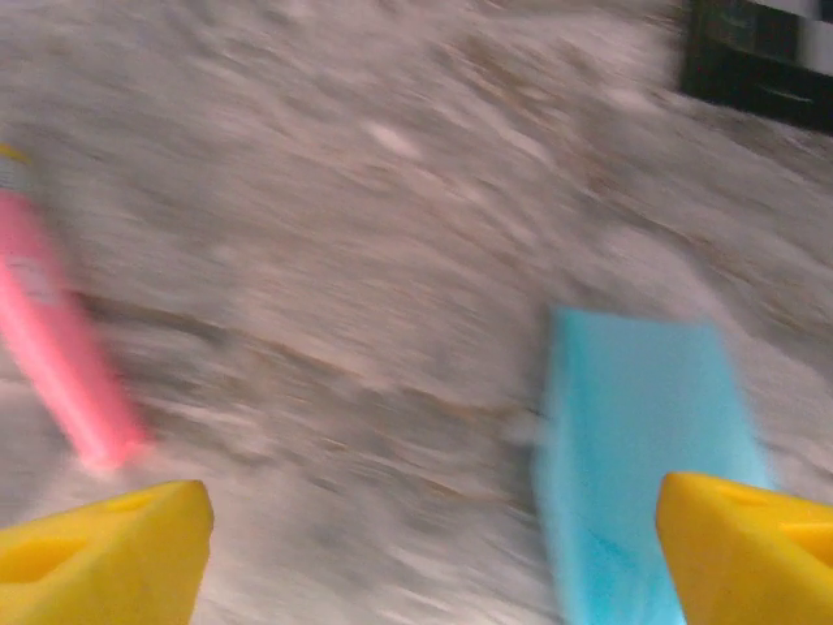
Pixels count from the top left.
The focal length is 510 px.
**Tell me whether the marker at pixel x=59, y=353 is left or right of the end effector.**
left

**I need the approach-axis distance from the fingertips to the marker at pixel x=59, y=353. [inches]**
4.6 inches

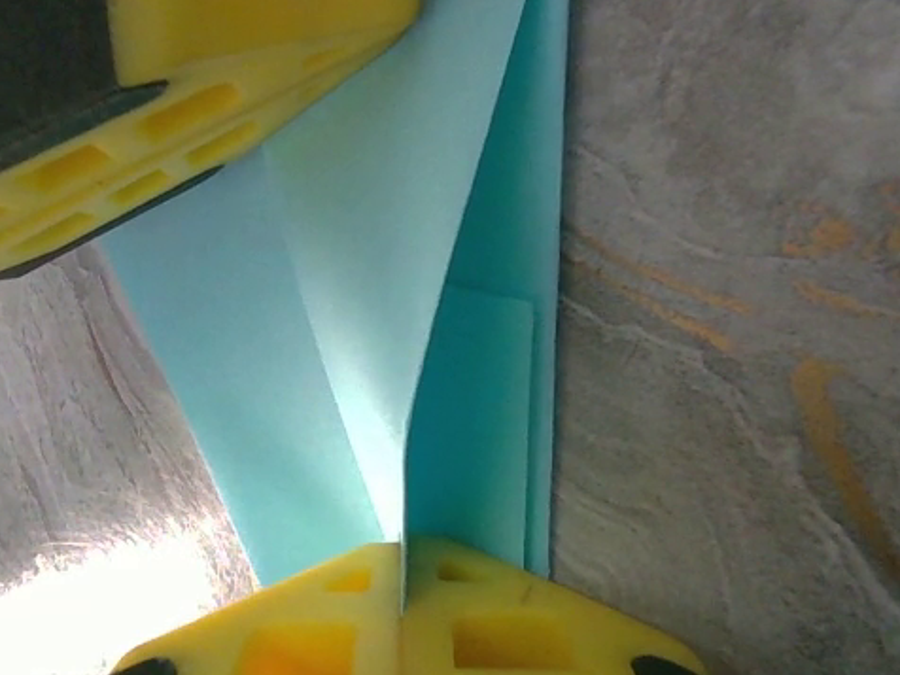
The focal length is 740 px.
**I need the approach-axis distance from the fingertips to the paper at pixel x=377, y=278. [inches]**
0.7 inches

